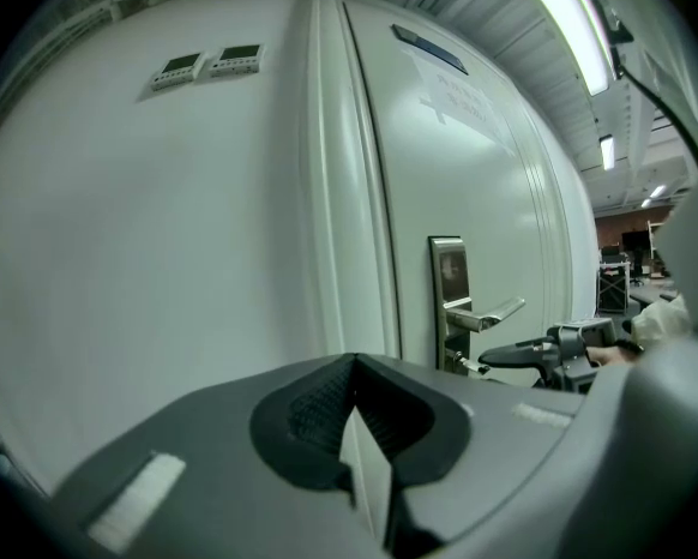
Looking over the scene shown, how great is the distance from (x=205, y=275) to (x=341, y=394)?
0.588 ft

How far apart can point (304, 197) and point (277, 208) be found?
0.032m

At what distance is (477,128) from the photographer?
296mm

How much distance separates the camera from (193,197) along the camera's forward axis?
0.158 meters

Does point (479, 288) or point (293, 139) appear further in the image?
point (479, 288)

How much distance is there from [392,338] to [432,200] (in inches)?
8.25

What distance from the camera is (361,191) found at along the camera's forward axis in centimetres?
20.7

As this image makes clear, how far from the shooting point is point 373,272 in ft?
0.701

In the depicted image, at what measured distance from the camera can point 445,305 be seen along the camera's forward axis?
0.791 feet

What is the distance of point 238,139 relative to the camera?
168 millimetres

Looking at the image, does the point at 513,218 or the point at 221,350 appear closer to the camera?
the point at 221,350

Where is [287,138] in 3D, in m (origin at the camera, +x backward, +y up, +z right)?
(-0.185, 0.175, -0.079)

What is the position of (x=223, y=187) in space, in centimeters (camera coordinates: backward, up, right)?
(-16.8, 10.2, -14.2)

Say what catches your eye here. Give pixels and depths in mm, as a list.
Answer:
- key (465, 365): 252 mm

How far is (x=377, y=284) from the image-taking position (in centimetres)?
21.7

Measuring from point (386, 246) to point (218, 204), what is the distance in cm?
20.5

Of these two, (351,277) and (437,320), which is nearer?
(351,277)

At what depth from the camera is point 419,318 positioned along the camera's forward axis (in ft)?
0.785
